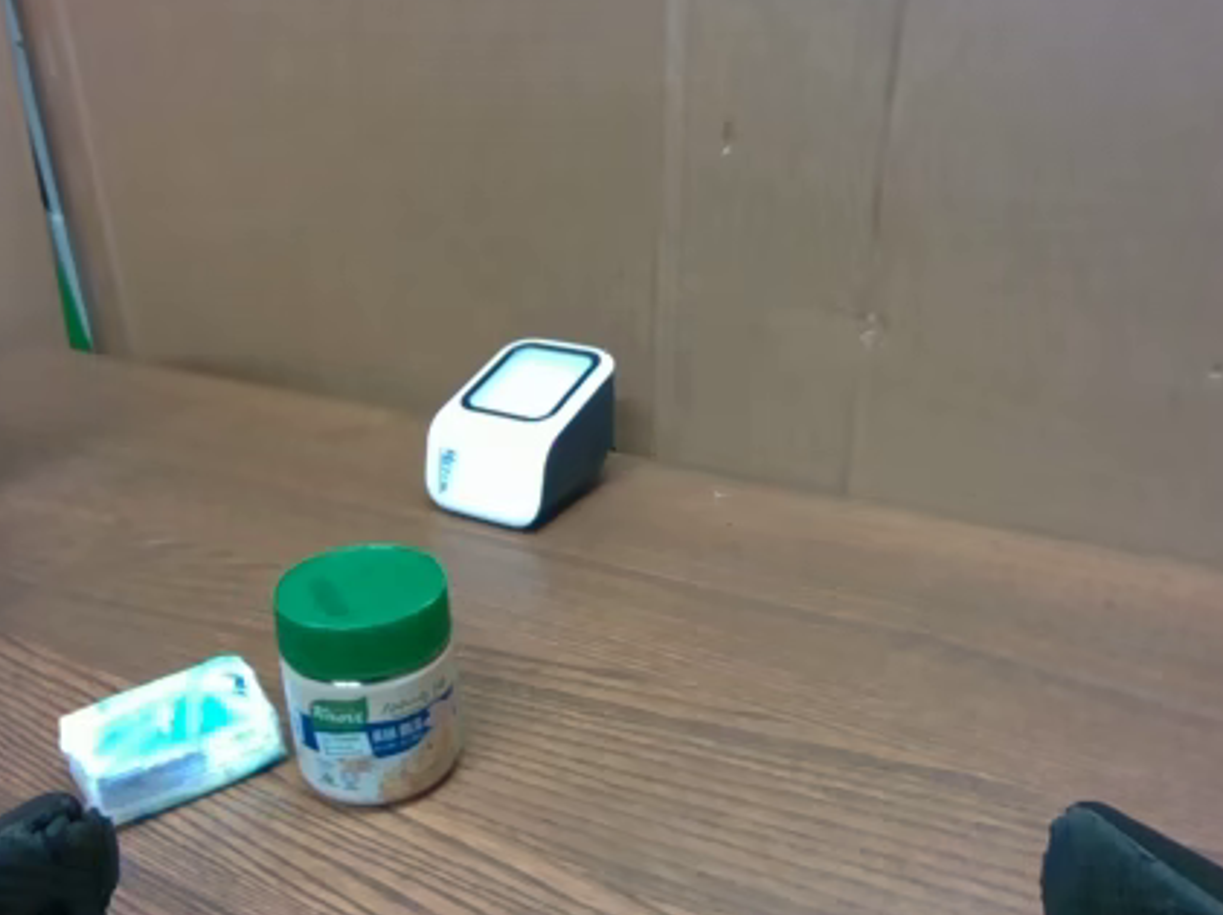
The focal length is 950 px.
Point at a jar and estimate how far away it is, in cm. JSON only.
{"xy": [361, 596], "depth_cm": 35.5}
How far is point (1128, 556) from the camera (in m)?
0.566
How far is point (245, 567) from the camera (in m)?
0.552
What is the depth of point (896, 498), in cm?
63.3
